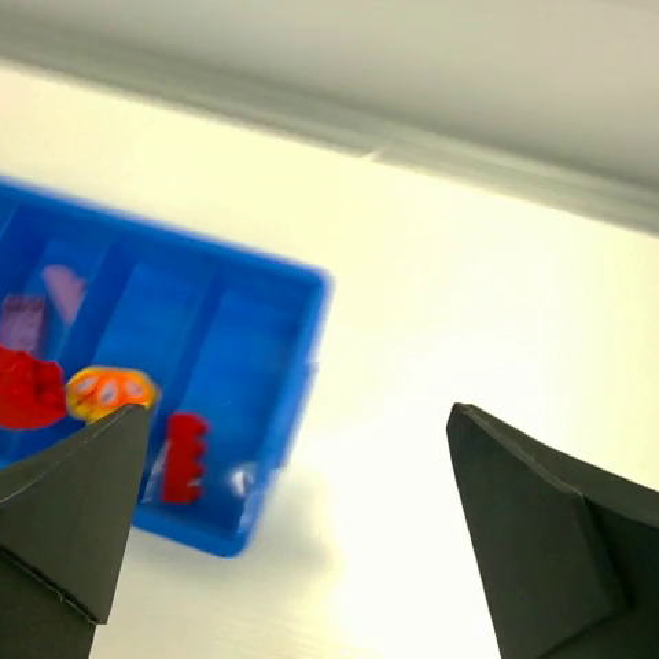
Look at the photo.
Are my fingertips within 70 centimeters of the tray near [269, 342]? (Y/N)
Answer:
Y
